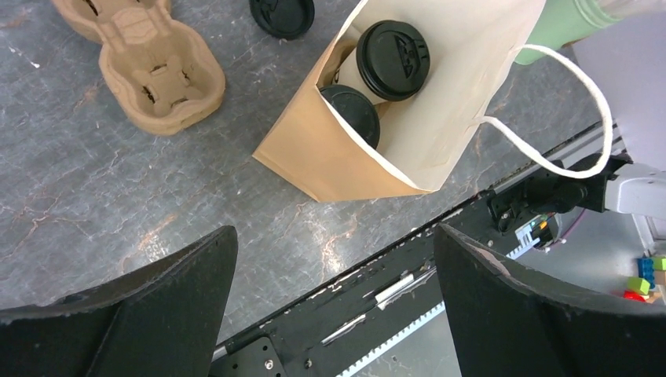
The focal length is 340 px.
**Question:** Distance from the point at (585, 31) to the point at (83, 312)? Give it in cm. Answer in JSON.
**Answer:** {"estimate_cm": 68.8}

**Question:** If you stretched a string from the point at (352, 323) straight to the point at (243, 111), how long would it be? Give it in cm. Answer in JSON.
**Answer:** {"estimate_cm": 32.6}

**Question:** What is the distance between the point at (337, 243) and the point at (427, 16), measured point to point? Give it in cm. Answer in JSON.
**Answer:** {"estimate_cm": 30.5}

